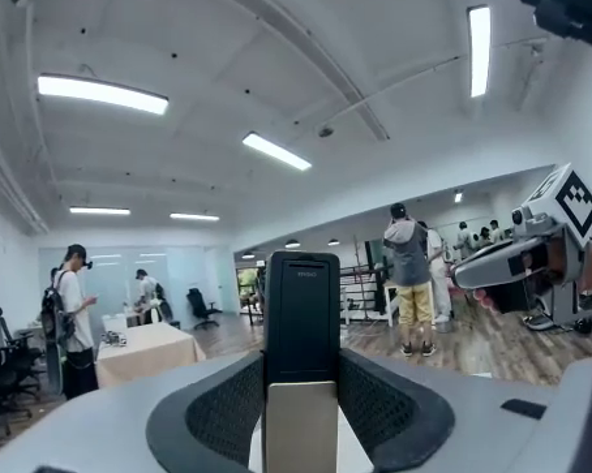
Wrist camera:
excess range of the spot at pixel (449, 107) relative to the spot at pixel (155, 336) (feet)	3.2
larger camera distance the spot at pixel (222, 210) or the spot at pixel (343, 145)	spot at pixel (222, 210)
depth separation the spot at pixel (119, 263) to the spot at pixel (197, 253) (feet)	5.7
